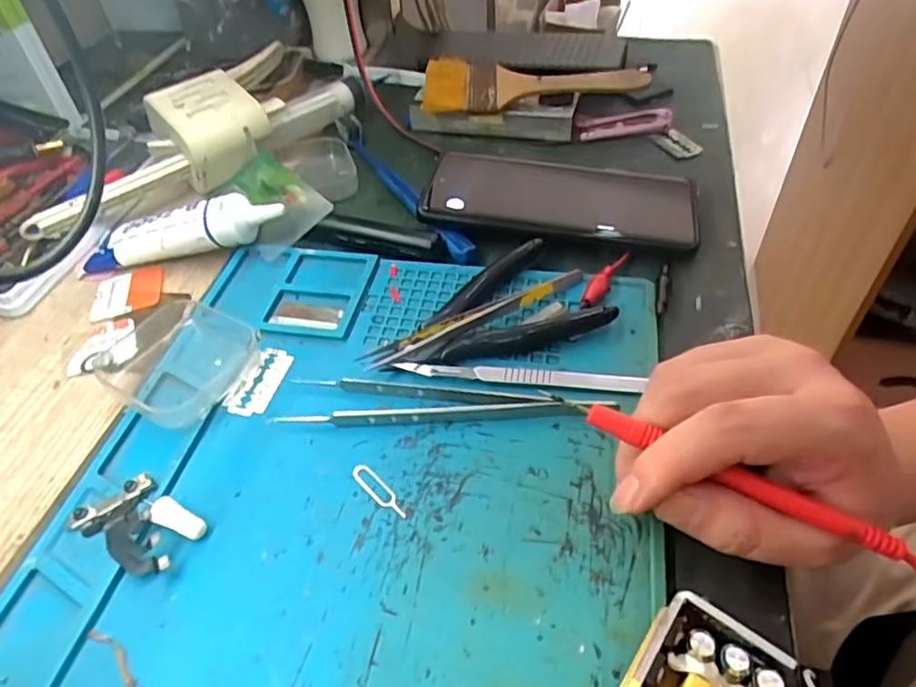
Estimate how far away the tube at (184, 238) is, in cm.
38.1
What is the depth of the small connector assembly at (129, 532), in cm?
25.8
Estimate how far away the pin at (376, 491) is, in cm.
26.6
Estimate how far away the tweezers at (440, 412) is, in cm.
29.1
